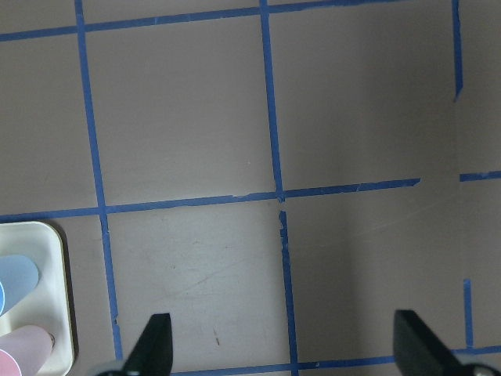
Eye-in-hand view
Could you work out how far sideways the hand has to go to line up with the IKEA cup at (27, 346), in m?
0.296m left, approximately.
Could you work out how far sideways the hand has to go to line up with the light blue cup at (18, 269), in m?
0.309m left, approximately.
Along the gripper's forward direction, how far do the fingertips have left to the light blue cup at (18, 269), in m?
Roughly 0.285m.
Find the depth of the IKEA cup at (27, 346). (in m)
About 0.450m.
